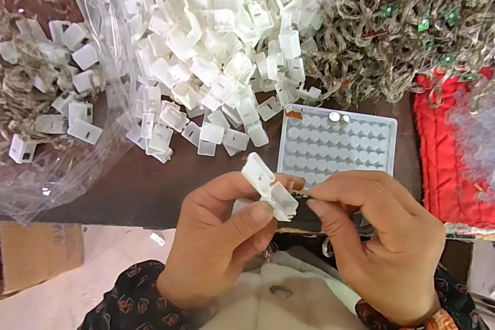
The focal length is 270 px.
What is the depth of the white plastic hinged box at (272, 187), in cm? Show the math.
Opposite edges: (246, 159), (294, 216)
Real size ≈ 5.4 cm
Size in pixels = √((294 - 246)² + (216 - 159)²) = 75 px
Distance = focal length · real size / size in pixels = 270 · 5.4 / 75 = 19.4 cm
